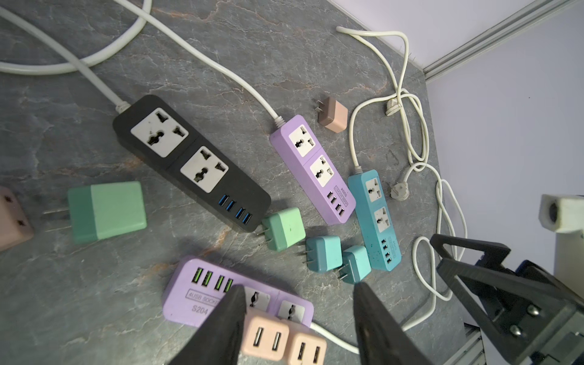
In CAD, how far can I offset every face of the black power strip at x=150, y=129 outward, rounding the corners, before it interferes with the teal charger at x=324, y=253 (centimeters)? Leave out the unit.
8.2
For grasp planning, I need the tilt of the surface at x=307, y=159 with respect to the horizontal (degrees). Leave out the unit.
1
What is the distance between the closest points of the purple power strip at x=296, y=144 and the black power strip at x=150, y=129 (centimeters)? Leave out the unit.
6.0
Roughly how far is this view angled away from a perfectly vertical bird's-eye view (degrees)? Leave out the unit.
34
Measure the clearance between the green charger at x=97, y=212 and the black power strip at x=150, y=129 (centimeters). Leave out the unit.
1.6
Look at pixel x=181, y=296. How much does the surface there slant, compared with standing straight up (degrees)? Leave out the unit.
88
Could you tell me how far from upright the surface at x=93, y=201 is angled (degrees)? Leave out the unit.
90
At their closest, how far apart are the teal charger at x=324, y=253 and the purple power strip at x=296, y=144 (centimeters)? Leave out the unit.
1.6
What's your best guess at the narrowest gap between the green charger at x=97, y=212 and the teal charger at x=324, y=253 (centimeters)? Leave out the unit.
18.7
